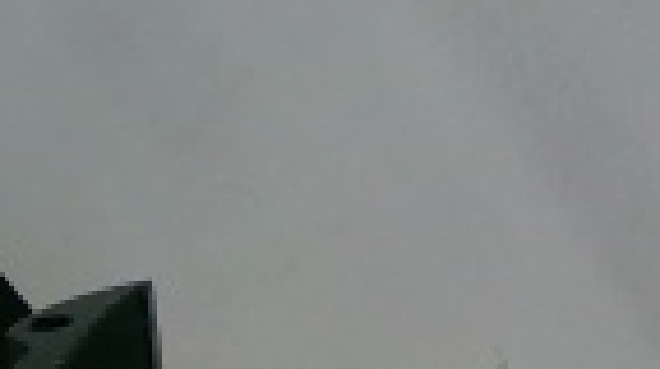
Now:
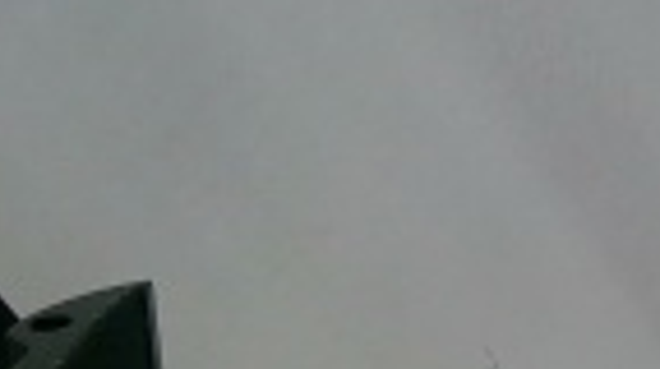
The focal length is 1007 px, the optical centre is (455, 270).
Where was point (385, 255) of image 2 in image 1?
[397, 255]
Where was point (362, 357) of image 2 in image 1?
[372, 354]
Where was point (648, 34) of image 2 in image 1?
[659, 45]
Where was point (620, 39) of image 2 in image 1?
[632, 48]
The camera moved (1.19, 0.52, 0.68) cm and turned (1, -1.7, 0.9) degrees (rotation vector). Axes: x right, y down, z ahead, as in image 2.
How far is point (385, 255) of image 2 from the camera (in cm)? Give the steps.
In image 1: (397, 255)
Lens distortion: small
Corrected for the turn = (397, 255) rotated by (-1, 1.7, -0.9) degrees = (427, 273)
Disparity in x = 427 − 385 = 42 px
Pixels from centre = 427 − 455 = -28 px
Depth = (focal length × move right − pixels from centre × move ahead) ÷ disparity = (1007 × 1.19 − (-28) × 0.68) ÷ 42 = (1198.33 − (-19.04)) ÷ 42 = 1217.37 ÷ 42 = 29.0 cm
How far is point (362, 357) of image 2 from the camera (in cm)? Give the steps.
In image 1: (372, 354)
Lens distortion: small
Corrected for the turn = (372, 354) rotated by (-1, 1.7, -0.9) degrees = (403, 373)
Disparity in x = 403 − 362 = 41 px
Pixels from centre = 403 − 455 = -52 px
Depth = (focal length × move right − pixels from centre × move ahead) ÷ disparity = (1007 × 1.19 − (-52) × 0.68) ÷ 41 = (1198.33 − (-35.36)) ÷ 41 = 1233.69 ÷ 41 = 30.1 cm
